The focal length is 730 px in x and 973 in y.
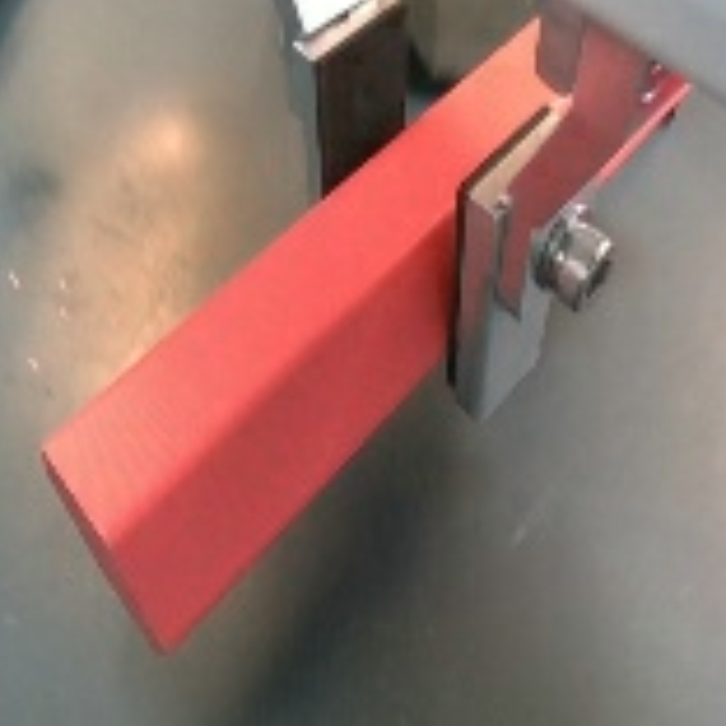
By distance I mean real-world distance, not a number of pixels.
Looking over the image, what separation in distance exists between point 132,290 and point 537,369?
0.10 meters

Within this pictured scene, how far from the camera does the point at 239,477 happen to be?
0.12 meters

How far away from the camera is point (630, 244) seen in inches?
7.97

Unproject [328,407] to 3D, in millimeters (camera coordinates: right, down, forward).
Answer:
(-6, 6, 132)

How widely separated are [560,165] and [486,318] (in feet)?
0.09

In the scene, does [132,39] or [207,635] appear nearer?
[207,635]

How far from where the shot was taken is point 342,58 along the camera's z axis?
14.6cm

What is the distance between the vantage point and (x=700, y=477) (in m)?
0.17

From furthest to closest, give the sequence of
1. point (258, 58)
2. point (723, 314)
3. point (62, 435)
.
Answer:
1. point (258, 58)
2. point (723, 314)
3. point (62, 435)

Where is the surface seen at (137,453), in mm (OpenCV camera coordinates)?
(-35, 11, 113)

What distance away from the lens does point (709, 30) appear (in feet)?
0.22

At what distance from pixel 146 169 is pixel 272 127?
0.04m

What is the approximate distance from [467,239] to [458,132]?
0.093 ft

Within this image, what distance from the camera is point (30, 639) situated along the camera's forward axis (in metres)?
0.14

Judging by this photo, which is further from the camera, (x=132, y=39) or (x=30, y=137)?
(x=132, y=39)

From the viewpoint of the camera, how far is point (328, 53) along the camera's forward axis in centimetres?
14.3

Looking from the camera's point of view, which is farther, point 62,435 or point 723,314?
point 723,314

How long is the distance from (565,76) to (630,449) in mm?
79

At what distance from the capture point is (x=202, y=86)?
0.776 ft

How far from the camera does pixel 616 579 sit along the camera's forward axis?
152mm

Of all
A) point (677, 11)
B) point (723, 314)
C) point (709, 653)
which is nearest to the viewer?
point (677, 11)

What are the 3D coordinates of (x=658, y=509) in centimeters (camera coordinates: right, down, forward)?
(6.7, 2.5, 16.0)
